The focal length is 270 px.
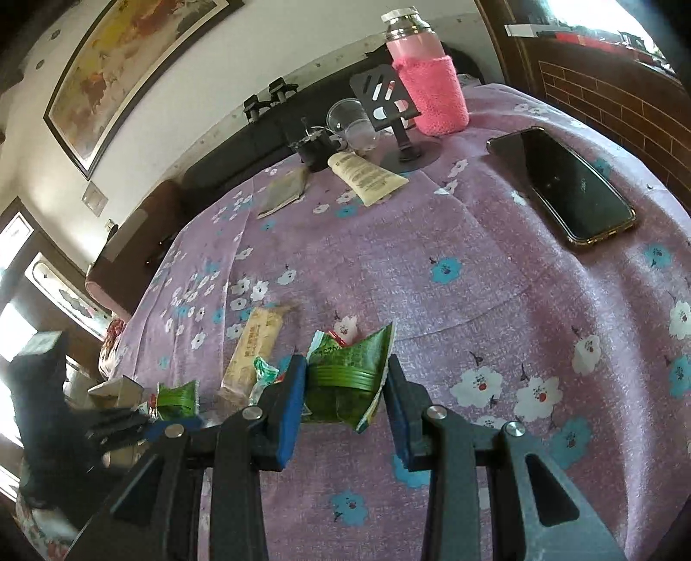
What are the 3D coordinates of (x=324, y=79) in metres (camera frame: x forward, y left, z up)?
(1.064, 0.106, 1.126)

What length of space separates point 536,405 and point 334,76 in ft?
4.960

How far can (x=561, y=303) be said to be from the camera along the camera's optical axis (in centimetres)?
11.4

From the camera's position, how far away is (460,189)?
0.681 feet

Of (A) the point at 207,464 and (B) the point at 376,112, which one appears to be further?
(B) the point at 376,112

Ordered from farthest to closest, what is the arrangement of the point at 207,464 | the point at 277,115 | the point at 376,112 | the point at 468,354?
the point at 277,115 → the point at 376,112 → the point at 468,354 → the point at 207,464

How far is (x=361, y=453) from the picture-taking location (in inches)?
5.01

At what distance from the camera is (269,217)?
0.365 m

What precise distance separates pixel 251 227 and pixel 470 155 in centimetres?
31.5

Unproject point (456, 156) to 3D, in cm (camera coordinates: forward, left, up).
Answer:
(24.4, -12.1, 14.8)

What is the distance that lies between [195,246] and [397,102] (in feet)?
1.538

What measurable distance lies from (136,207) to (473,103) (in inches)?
96.34

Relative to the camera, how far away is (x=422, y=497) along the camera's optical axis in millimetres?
98

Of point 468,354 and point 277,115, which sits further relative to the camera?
point 277,115

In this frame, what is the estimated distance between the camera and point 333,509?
111 millimetres

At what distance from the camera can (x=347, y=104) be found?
0.348 m

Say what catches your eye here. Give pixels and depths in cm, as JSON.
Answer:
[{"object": "cream tube", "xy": [367, 177], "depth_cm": 27.3}, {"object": "pink bottle", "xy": [428, 86], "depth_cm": 23.0}, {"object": "black phone stand", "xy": [389, 99], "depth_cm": 24.3}, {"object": "flat sachet", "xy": [285, 192], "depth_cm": 38.9}, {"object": "green packet", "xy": [346, 376], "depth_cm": 10.1}, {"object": "plastic cup", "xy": [352, 121], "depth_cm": 35.3}]

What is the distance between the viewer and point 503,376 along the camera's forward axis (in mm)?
116
